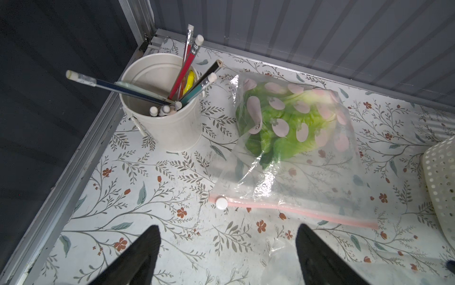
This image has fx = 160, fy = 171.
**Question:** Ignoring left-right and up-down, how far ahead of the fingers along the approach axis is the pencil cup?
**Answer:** about 137 mm

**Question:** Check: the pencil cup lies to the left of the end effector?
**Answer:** yes

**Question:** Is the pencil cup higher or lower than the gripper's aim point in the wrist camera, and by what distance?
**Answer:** up 3 mm

